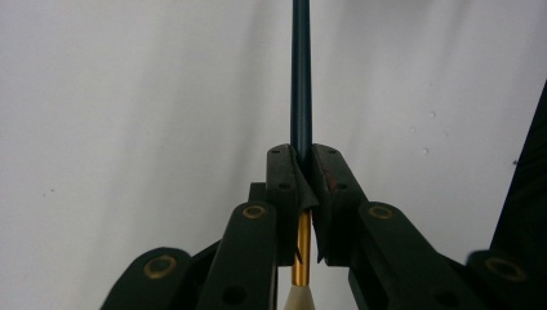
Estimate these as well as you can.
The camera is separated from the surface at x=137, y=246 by 19 cm.
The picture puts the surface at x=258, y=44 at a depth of 18 cm.
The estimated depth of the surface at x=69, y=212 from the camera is 19 cm.
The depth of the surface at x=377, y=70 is 17 cm.
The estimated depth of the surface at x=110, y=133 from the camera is 18 cm.
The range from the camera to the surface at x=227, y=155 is 18 cm.
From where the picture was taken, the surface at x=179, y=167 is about 18 cm away.
